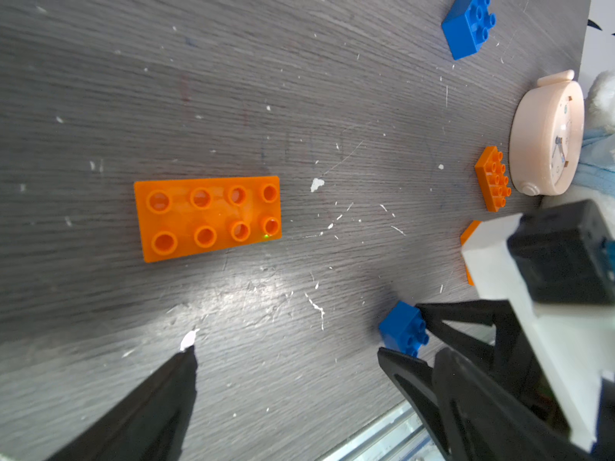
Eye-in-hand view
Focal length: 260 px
Q1. In this picture, how far from the camera is the spot at pixel (x=569, y=261) in centimeters? No need to be exact. Answer in a sentence.
A1. From the viewpoint of this photo, the spot at pixel (x=569, y=261) is 10cm away.

Q2. In this image, which is closer: the spot at pixel (x=403, y=98) or the spot at pixel (x=215, y=298)? Answer in a sentence.
A2. In the comparison between the spot at pixel (x=403, y=98) and the spot at pixel (x=215, y=298), the closer to the camera is the spot at pixel (x=215, y=298).

Q3. Does the spot at pixel (x=16, y=226) appear closer to the camera than the spot at pixel (x=415, y=216) in this picture? Yes or no?
A3. Yes

Q4. Please determine how far apart the spot at pixel (x=16, y=226) and the spot at pixel (x=403, y=98) are. I need it in centimeters. No need to be exact. Answer in a sentence.
A4. The spot at pixel (x=16, y=226) and the spot at pixel (x=403, y=98) are 22cm apart.

